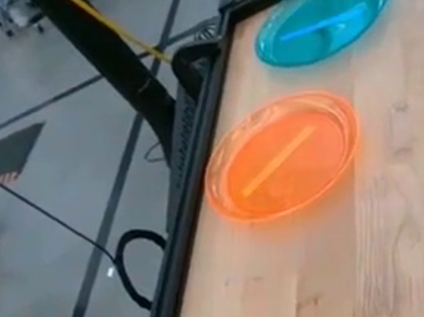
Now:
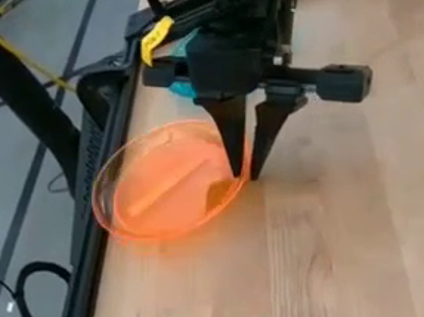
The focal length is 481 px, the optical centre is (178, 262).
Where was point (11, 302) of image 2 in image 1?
[111, 268]
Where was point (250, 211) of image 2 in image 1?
[342, 183]
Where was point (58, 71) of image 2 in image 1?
[153, 42]
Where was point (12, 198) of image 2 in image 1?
[112, 168]
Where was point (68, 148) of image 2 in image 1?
[164, 118]
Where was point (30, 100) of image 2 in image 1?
[127, 74]
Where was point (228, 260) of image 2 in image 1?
[315, 230]
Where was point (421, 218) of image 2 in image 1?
out of view
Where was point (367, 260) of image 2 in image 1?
out of view
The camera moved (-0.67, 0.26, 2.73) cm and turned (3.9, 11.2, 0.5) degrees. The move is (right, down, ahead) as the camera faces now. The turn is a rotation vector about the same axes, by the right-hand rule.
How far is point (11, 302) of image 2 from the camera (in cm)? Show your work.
Match in image 1: (111, 268)
Lens distortion: small
Without the rotation = (111, 268) rotated by (-3.9, -11.2, -0.5) degrees = (11, 303)
Shift in y = 303 - 302 = 1 px, too small to triangulate
Depth by eye ≈ 192.7 cm
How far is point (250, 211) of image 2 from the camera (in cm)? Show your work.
Match in image 1: (342, 183)
Lens distortion: small
Without the rotation = (342, 183) rotated by (-3.9, -11.2, -0.5) degrees = (241, 218)
Shift in x = 241 - 250 = -9 px, too small to triangulate
Depth by eye ≈ 41.9 cm
